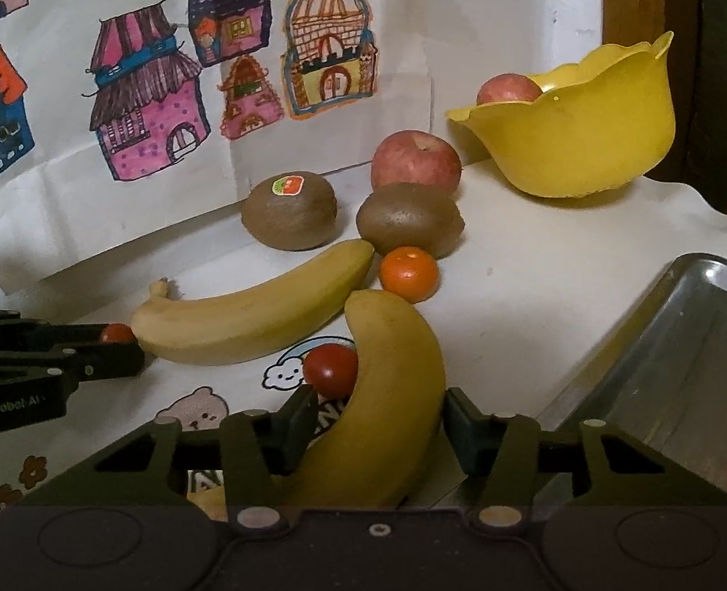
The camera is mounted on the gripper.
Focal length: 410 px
The range from the camera to the spot at pixel <314, 284> is 0.208 metres.
Measured from the camera, the spot at pixel <249, 457> is 0.075 metres away.
From the camera's viewpoint, the farther of the spot at pixel <420, 395> and the spot at pixel <53, 265> is the spot at pixel <53, 265>.
Relative to the camera, the spot at pixel <580, 122> sits at a depth of 0.231 metres.
The spot at pixel <249, 457> and the spot at pixel <176, 61> are 0.249 metres apart.
The real-world distance between the spot at pixel <580, 122> and the spot at pixel <314, 284> is approximately 0.202 metres.
The camera sees the spot at pixel <176, 61> at a depth of 0.214 metres.
